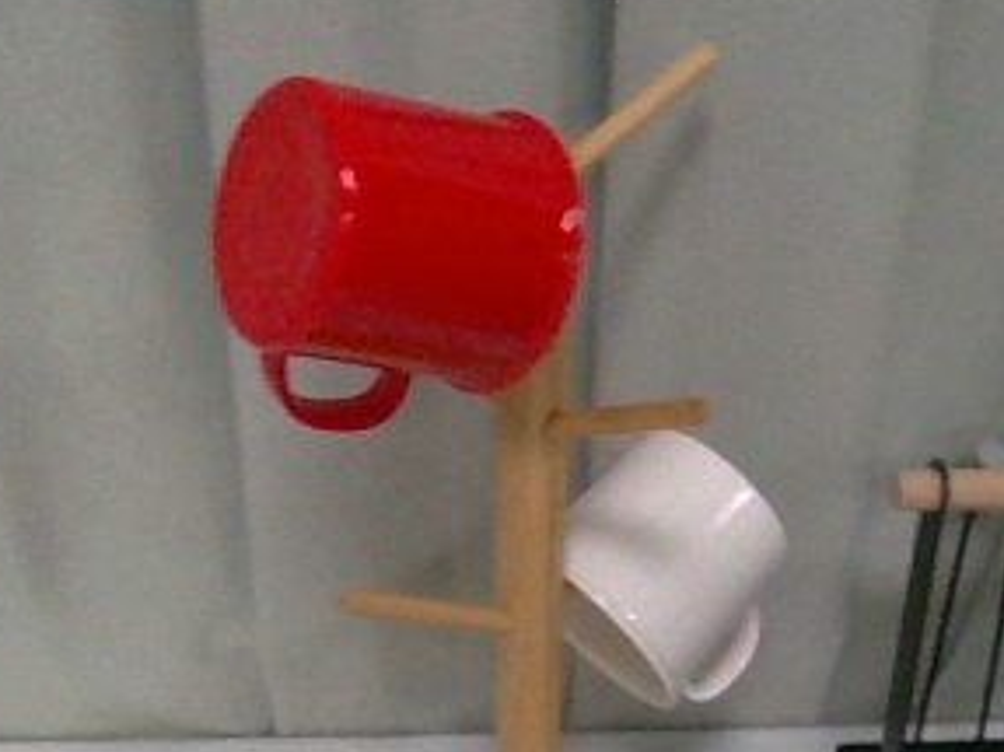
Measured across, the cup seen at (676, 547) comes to 8.3 centimetres.
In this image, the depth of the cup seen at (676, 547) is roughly 44.0 centimetres.
